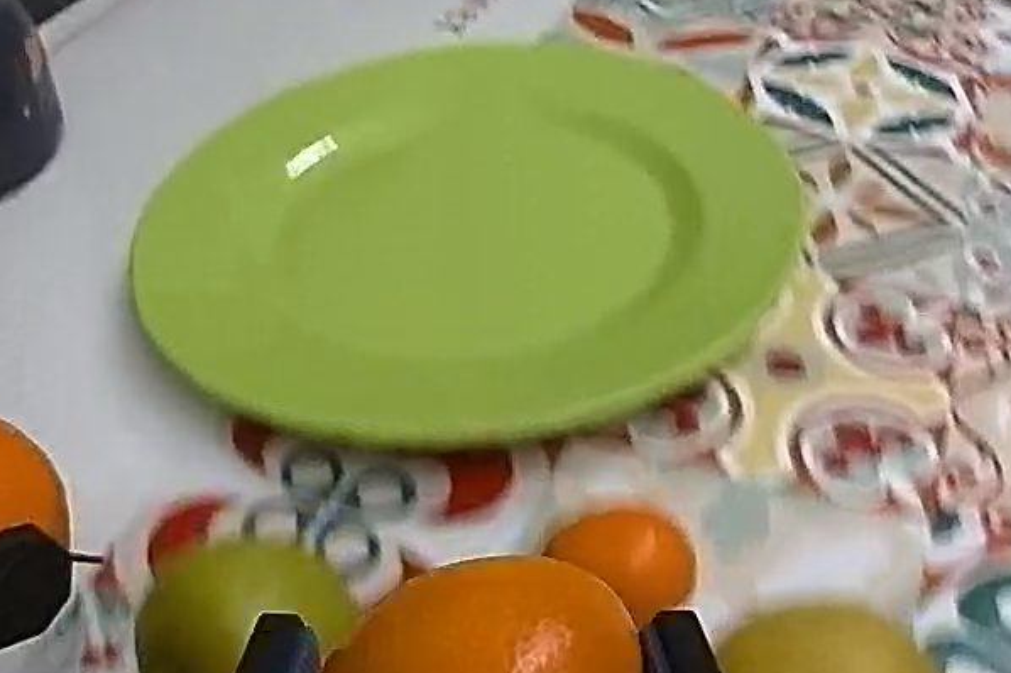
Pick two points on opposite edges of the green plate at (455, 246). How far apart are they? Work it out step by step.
True size ~ 21.3 cm
Edge pixels: (133, 284), (803, 205)
Size in the image = sqrt((803 - 133)**2 + (284 - 205)**2) = 675 px
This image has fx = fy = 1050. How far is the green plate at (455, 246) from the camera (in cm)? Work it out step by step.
Depth = focal length * true size / size in the image = 1050 * 21.3 / 675 = 33.1 cm
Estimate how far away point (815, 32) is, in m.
0.456
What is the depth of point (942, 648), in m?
0.219
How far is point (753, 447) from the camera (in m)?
0.272
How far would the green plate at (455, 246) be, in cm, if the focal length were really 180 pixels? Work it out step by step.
Depth = focal length * true size / size in the image = 180 * 21.3 / 675 = 5.7 cm
